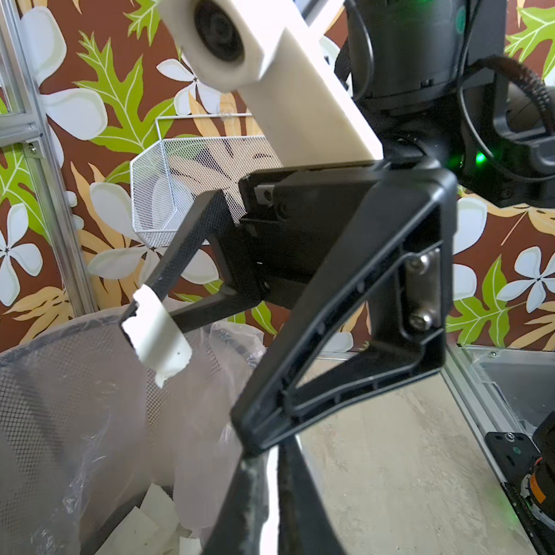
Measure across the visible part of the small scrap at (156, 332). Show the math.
True span ≈ 2.0 cm
Endpoints: (133, 348), (174, 321)
Span in the image = sqrt((174 - 133)^2 + (348 - 321)^2) = 49 px
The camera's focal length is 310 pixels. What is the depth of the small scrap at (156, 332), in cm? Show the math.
Distance = focal length * true span / span in the image = 310 * 2.0 / 49 = 12.7 cm
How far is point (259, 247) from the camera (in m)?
0.175
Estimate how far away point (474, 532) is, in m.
0.400
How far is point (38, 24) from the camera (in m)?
0.430
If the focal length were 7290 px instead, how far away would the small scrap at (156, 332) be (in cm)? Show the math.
Distance = focal length * true span / span in the image = 7290 * 2.0 / 49 = 297.6 cm
